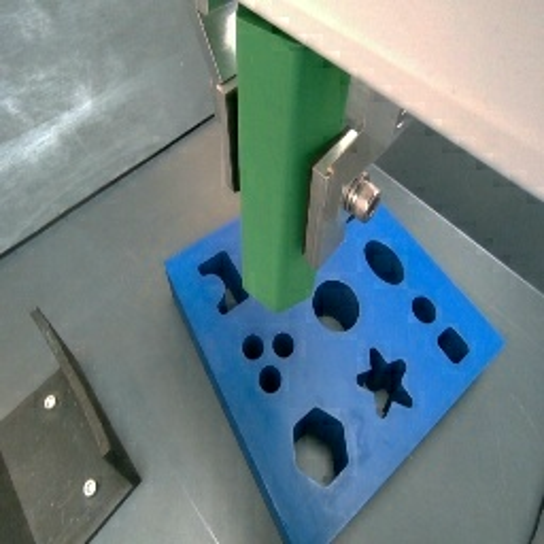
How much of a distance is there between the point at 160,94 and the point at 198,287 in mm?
273

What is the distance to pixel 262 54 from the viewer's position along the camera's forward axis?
0.100 m

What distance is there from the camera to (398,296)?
0.312 meters

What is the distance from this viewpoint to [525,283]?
1.258 feet

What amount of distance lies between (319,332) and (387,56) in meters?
0.237

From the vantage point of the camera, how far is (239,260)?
32.8 cm

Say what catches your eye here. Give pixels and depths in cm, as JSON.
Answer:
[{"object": "board", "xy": [436, 372], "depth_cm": 27.8}]

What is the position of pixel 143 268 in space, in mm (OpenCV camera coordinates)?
(-141, -3, 382)

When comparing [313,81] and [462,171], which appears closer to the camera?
[313,81]

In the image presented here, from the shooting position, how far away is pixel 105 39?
437 millimetres

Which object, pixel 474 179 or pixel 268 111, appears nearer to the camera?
pixel 268 111

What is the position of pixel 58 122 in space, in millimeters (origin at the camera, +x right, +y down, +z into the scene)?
(-259, -140, 410)

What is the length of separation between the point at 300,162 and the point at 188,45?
45.7 centimetres

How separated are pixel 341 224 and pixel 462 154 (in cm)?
34.4

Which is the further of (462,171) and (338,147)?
(462,171)

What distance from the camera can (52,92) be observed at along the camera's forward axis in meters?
0.407

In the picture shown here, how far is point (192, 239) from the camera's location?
1.324 ft

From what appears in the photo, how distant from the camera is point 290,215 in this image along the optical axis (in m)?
0.130
